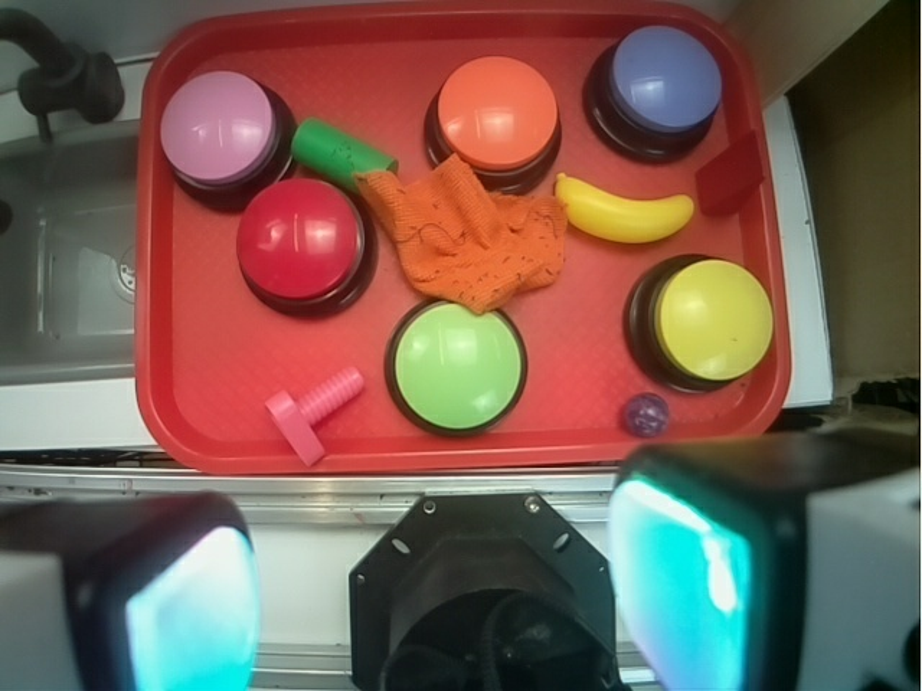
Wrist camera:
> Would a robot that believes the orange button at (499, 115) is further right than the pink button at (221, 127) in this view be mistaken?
no
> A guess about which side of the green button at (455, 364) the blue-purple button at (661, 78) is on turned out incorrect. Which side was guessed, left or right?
left
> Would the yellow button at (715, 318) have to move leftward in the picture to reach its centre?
yes
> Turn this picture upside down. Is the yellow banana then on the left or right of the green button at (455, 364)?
left
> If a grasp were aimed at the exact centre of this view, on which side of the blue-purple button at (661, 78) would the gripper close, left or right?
left
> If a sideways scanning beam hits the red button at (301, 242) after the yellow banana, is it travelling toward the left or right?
left
